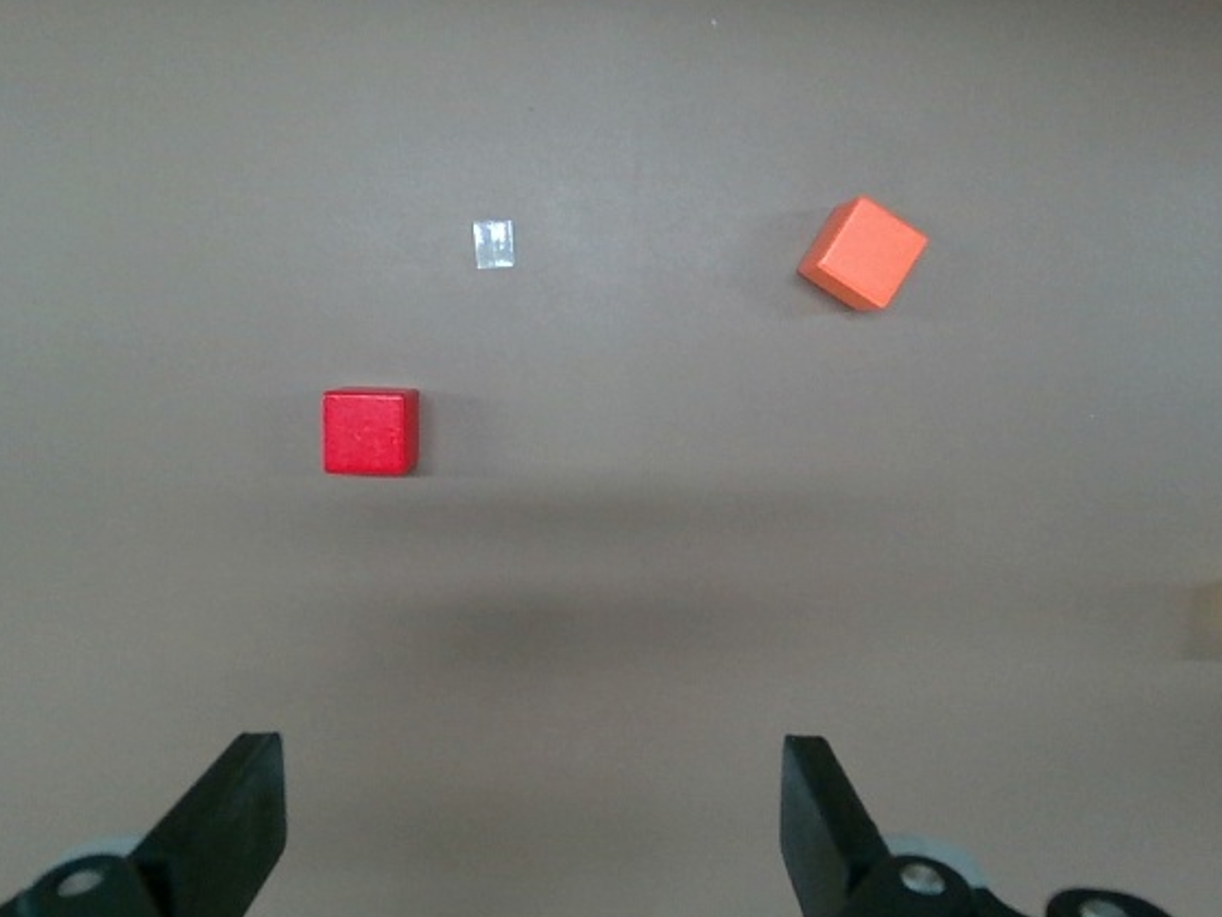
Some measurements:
- the orange-red cube at pixel (860,256) width: 55 millimetres
